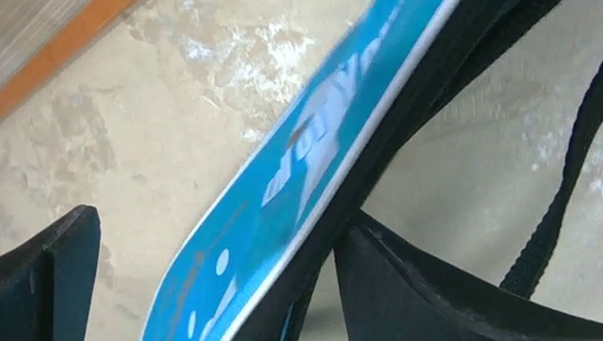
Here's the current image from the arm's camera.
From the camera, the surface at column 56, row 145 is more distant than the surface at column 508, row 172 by 224 millimetres.
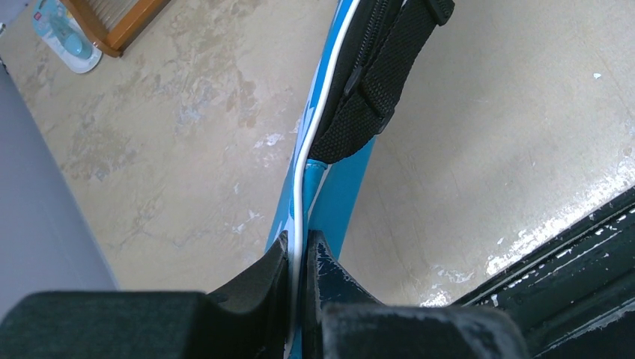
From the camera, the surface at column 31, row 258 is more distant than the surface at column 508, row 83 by 80 millimetres.
